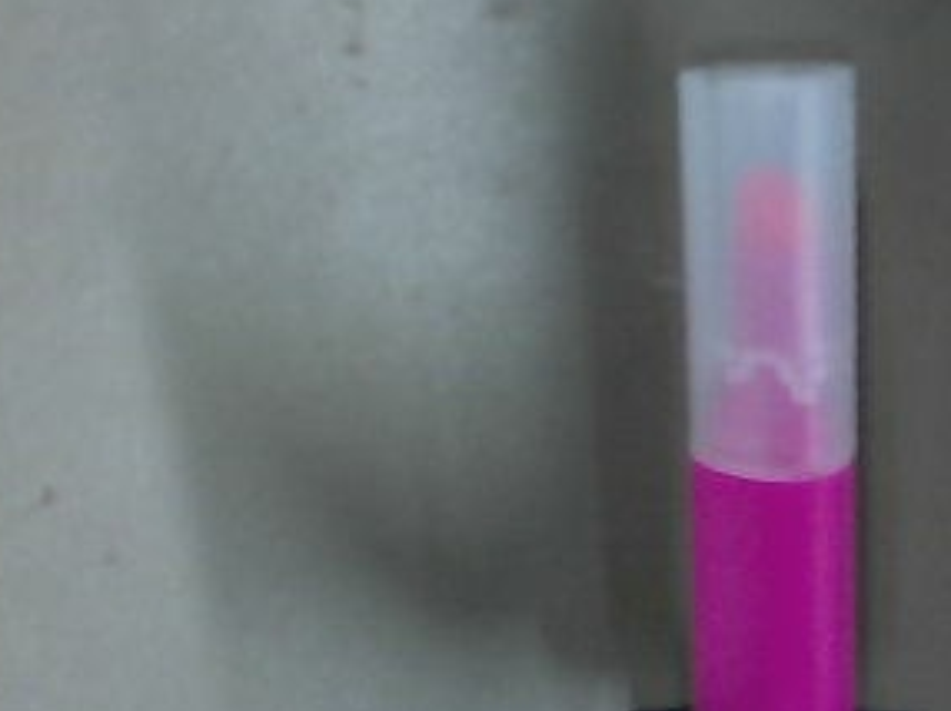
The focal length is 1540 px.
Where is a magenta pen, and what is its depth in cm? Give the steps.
Pixel: (763, 127)
Opposite edges: (693, 556), (852, 556)
Apparent size = 852 − 693 = 159 px
True size ≈ 1.5 cm
Distance from the camera = focal length × true size ÷ apparent size = 1540 × 1.5 ÷ 159 = 14.5 cm
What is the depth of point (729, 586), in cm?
13.8
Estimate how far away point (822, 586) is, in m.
0.139
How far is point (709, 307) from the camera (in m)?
0.137
